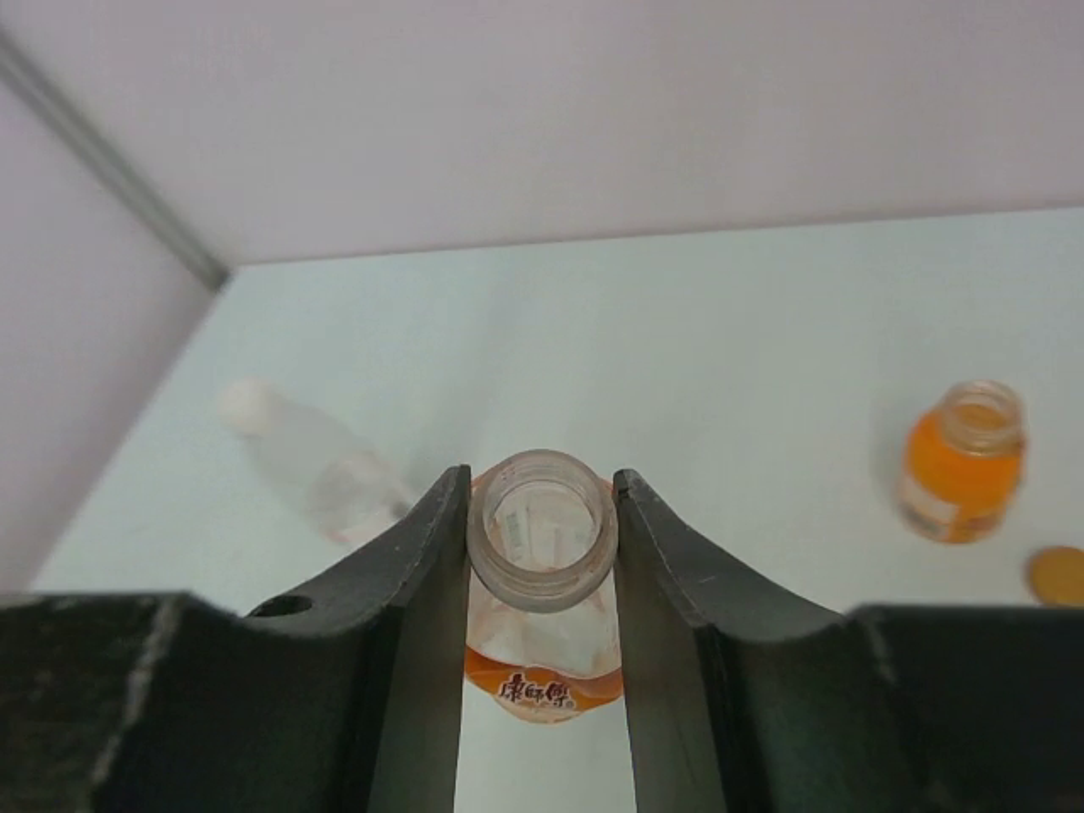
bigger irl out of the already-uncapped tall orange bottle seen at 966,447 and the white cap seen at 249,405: the already-uncapped tall orange bottle
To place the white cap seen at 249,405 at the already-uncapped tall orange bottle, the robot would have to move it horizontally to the right in the image.
